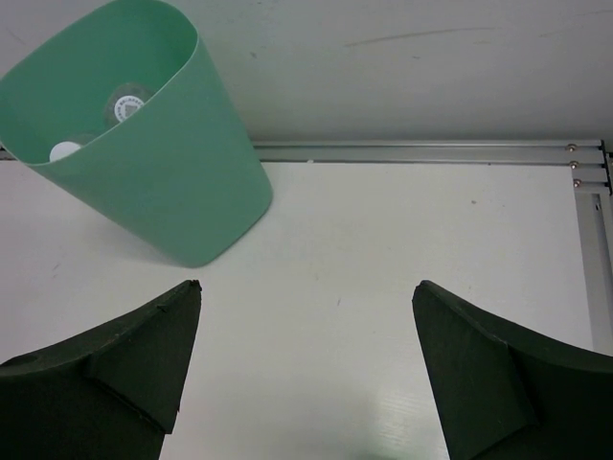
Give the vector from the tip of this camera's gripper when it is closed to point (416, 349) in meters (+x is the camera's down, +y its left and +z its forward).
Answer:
(0.106, -0.117, 0.271)

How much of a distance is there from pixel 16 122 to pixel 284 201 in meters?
0.329

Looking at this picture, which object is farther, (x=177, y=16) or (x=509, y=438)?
(x=177, y=16)

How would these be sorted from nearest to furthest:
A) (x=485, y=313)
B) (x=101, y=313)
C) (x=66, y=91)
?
1. (x=485, y=313)
2. (x=66, y=91)
3. (x=101, y=313)

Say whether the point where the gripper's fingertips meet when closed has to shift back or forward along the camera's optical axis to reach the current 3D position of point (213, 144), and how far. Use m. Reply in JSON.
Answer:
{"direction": "forward", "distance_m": 0.255}

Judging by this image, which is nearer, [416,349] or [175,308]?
[175,308]

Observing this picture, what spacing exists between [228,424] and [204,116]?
0.340 meters

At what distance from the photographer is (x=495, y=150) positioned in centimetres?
53.4

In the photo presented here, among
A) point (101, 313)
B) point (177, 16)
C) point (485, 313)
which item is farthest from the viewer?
point (101, 313)

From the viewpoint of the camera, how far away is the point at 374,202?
1.717 ft

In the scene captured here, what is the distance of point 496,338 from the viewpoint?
0.087 meters

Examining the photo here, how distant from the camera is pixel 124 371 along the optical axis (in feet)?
0.289

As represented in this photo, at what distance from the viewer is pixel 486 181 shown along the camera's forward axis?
19.60 inches

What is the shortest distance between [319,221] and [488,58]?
0.293m

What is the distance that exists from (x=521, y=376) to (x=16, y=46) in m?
0.819

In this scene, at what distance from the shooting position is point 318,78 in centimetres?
53.5

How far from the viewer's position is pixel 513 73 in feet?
1.516

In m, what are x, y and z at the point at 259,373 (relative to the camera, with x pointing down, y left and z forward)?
(0.165, 0.065, 0.449)

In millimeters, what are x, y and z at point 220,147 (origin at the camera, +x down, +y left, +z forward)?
(-97, 102, 415)

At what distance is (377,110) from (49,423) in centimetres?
56.3

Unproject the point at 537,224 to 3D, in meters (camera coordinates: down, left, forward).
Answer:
(-0.012, -0.272, 0.453)

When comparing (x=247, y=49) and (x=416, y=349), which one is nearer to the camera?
(x=416, y=349)

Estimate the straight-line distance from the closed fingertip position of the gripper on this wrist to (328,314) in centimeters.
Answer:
32.4

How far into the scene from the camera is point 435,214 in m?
0.493

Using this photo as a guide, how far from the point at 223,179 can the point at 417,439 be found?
13.81 inches

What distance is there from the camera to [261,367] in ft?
1.481

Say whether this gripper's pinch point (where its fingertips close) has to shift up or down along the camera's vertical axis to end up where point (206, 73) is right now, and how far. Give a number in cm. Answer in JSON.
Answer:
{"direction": "up", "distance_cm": 17.7}
